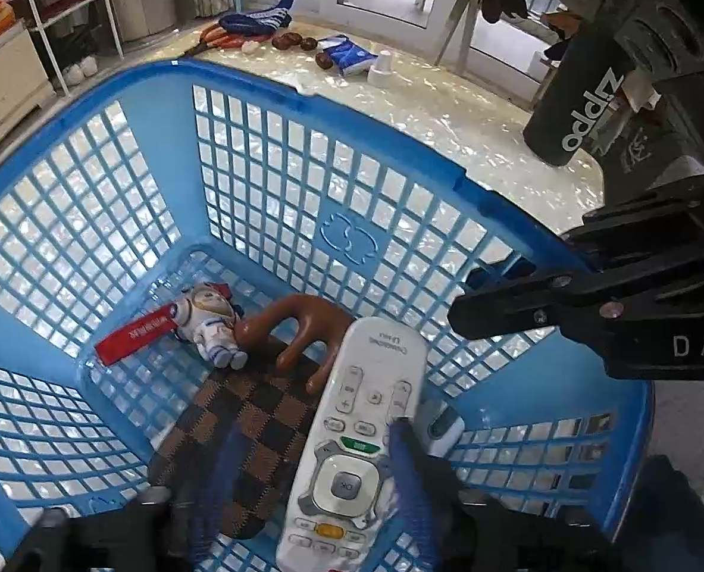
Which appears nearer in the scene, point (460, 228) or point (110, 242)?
point (460, 228)

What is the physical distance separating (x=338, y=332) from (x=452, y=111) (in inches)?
12.46

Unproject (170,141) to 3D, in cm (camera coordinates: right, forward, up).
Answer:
(-9.7, 17.4, 8.4)

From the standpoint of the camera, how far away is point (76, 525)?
0.050 m

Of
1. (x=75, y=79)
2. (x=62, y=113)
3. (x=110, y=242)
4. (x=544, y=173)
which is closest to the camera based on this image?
(x=62, y=113)

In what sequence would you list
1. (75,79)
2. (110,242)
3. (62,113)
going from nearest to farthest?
(62,113) < (110,242) < (75,79)

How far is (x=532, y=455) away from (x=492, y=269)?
3.27 inches

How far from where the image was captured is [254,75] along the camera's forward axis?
14.2 centimetres

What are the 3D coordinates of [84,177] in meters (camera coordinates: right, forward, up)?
(-0.134, 0.145, 0.062)

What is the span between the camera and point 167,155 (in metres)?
0.180

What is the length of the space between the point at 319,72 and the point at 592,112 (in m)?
0.298

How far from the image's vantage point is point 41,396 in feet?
0.429

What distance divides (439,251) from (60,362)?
0.222 m

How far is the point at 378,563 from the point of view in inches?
6.14

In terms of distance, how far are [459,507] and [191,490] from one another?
6.3cm

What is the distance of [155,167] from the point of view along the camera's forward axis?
182 mm

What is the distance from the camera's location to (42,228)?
0.433 ft

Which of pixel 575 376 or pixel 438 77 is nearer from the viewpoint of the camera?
pixel 575 376

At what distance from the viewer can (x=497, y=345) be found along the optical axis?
158mm

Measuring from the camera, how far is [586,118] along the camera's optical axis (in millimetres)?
287

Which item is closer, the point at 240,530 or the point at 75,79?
the point at 240,530

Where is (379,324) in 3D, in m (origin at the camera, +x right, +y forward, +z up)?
(0.014, 0.181, -0.019)

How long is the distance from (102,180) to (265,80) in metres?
0.101
